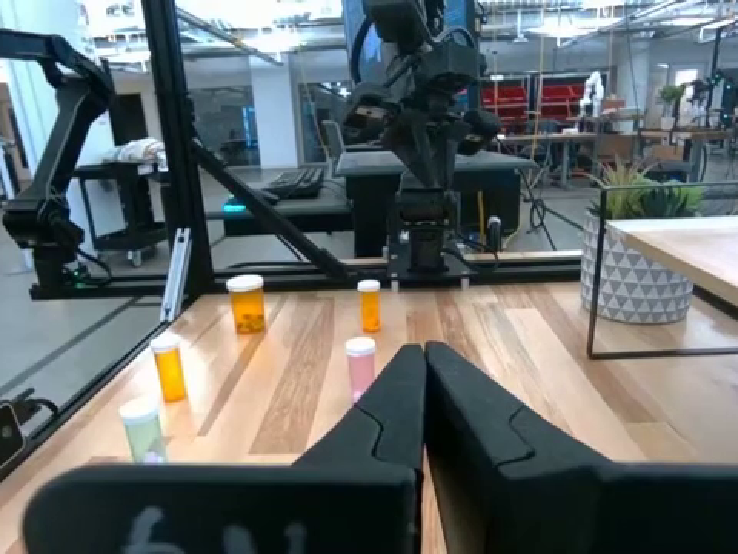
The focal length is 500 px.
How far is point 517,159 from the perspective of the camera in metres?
1.230

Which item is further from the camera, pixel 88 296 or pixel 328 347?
pixel 88 296

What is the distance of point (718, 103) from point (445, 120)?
4.629m

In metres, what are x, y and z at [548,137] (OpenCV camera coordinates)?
(1.509, -1.169, 4.166)

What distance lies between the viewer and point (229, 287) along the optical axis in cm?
63.1

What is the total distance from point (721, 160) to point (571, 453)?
16.821 ft

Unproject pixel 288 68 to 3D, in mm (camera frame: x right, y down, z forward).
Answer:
(-629, -1632, 3930)

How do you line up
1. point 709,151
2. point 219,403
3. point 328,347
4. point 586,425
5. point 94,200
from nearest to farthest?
point 586,425, point 219,403, point 328,347, point 94,200, point 709,151

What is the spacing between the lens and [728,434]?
0.392 metres

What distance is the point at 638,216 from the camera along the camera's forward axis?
23.05 inches

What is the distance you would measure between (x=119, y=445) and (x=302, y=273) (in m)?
0.438

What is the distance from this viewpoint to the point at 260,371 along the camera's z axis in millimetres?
542

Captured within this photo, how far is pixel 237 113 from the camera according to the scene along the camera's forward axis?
401.7 centimetres

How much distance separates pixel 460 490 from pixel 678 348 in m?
0.567

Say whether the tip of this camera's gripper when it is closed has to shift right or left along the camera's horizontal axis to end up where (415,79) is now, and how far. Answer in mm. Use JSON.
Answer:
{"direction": "right", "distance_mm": 37}

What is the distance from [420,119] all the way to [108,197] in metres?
3.906

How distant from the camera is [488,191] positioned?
3.978 ft

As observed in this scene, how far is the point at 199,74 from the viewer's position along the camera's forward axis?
3.954 meters

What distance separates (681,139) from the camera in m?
4.141

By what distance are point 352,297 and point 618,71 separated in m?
4.291

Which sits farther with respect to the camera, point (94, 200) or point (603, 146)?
point (603, 146)

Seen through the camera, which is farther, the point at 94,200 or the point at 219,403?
the point at 94,200

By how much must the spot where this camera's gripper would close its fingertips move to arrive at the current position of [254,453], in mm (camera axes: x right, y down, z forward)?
(-106, 124, 298)

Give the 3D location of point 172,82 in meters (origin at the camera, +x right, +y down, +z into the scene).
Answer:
(-0.273, -0.271, 0.701)

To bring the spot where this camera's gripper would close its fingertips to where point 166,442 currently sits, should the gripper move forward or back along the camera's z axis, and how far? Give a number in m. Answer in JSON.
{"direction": "forward", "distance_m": 0.319}

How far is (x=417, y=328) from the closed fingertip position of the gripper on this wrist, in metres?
0.524

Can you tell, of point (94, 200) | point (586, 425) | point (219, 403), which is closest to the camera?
point (586, 425)
